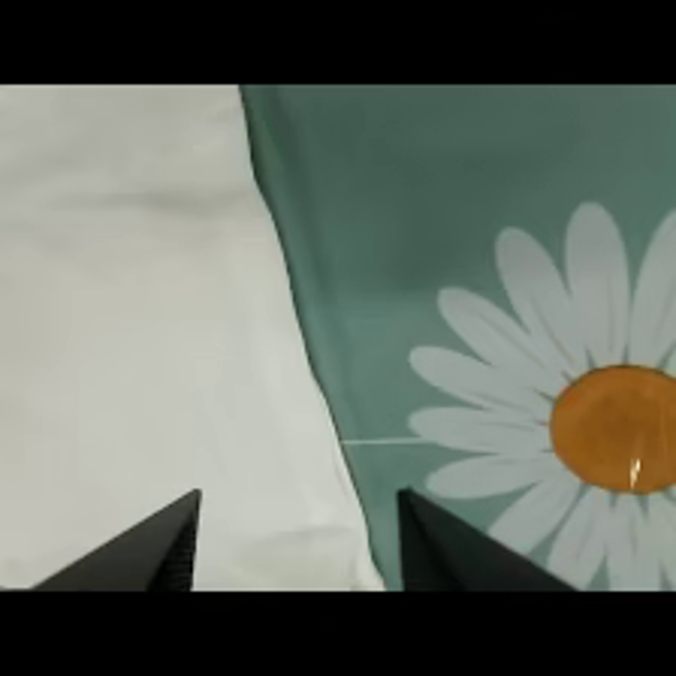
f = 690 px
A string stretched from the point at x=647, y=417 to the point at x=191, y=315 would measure 13.9 cm.
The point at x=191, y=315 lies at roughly 22.8 cm from the camera.
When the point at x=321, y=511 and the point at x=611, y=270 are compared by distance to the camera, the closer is the point at x=611, y=270.
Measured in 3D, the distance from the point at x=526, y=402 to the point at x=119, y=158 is 14.5 cm.
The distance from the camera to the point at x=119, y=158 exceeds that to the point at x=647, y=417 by 2.9 cm.
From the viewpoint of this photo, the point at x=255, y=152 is 20.3 cm away.
